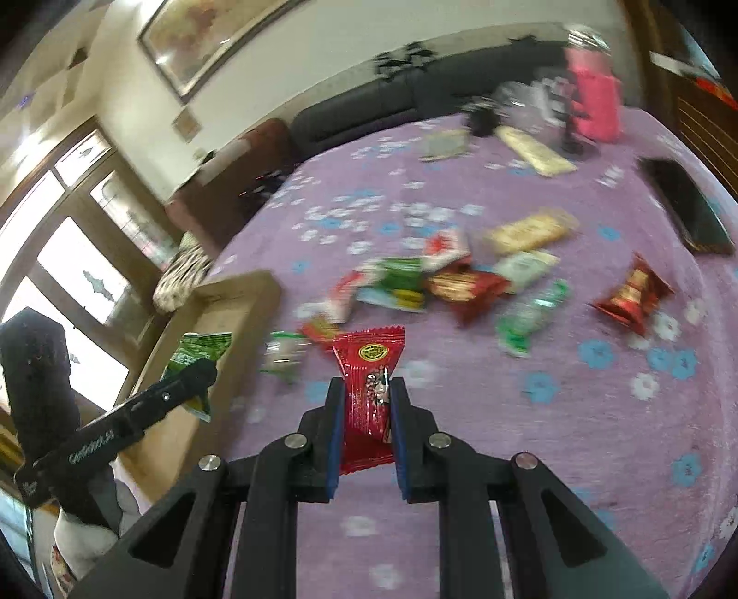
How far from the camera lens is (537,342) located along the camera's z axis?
0.168 meters

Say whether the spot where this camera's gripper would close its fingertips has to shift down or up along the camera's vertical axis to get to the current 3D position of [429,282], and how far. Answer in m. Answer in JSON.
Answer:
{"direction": "up", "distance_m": 0.060}

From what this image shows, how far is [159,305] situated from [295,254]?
2.729 m

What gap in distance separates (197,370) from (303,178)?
1.900 ft

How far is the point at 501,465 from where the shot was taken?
0.224 ft

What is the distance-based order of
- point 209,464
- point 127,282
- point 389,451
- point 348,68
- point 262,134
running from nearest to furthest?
point 209,464, point 389,451, point 348,68, point 262,134, point 127,282

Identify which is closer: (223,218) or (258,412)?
(258,412)

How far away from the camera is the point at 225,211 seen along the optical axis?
129.2 centimetres

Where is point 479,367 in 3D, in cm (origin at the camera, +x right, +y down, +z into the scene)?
(7.6, 3.7, 17.8)

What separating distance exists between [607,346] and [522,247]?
109mm

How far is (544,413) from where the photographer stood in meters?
0.139

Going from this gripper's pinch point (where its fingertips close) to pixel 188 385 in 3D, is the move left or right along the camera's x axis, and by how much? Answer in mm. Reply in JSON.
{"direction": "left", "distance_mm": 113}

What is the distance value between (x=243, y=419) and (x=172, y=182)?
3276 millimetres

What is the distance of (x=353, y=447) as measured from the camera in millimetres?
100

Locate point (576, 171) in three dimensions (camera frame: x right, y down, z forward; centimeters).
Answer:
(25.2, -17.0, 24.1)

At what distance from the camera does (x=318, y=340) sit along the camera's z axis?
244 millimetres

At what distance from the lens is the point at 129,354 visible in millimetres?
2177

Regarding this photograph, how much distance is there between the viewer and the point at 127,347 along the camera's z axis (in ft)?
7.088

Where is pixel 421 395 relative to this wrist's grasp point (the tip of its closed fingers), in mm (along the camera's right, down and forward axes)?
(36, 20, 57)

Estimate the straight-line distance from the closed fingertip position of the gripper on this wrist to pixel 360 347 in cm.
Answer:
2.0

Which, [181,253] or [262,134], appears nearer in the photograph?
[262,134]

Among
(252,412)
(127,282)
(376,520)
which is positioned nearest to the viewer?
(376,520)

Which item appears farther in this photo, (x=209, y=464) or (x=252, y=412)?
(x=252, y=412)

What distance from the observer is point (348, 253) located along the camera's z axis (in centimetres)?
32.8

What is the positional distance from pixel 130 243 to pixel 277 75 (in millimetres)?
2309

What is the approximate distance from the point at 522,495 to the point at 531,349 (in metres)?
0.137

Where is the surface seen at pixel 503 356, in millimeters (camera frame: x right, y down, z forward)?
(92, 30, 175)
